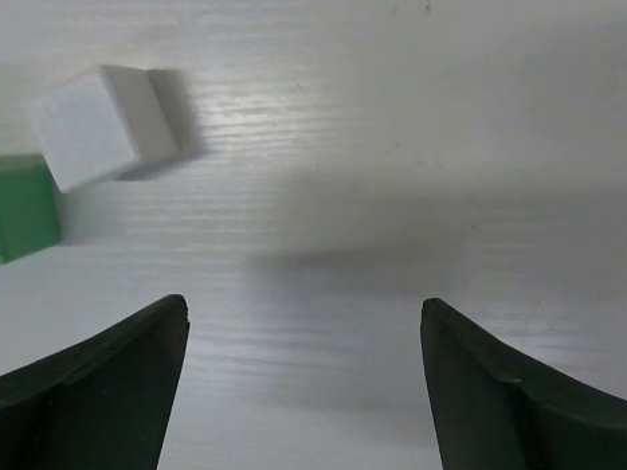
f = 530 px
Right or left: which way would the teal-green cube located at (10, 187) need to move to be horizontally centred in the frame?

right

which way from the gripper is the white cube located at (100, 125) in the image, left or right?

left

